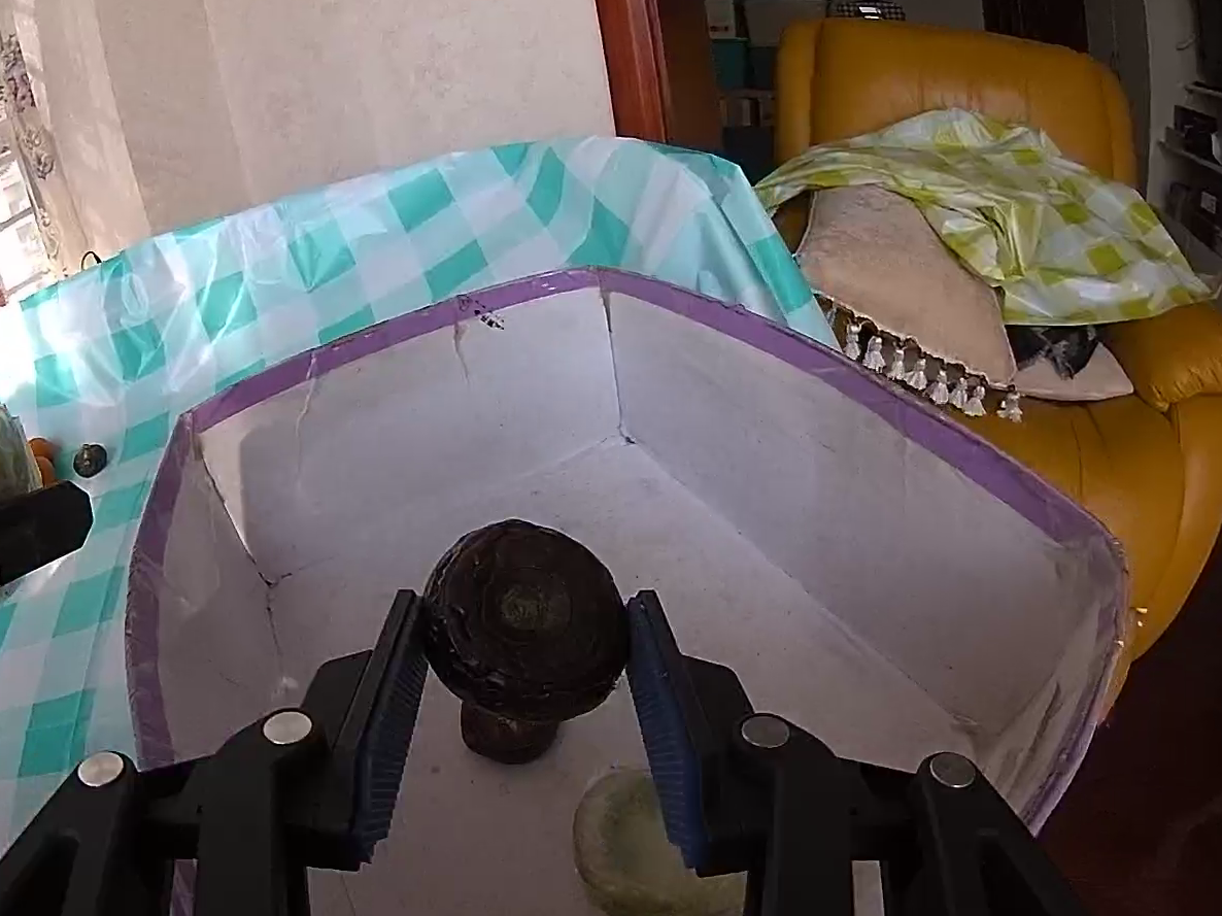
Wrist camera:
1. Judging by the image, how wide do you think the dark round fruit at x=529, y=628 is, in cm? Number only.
3.6
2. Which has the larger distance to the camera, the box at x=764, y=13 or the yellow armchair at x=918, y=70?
box
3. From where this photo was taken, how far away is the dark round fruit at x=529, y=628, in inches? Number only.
4.4
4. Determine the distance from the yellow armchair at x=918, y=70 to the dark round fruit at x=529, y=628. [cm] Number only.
132.8
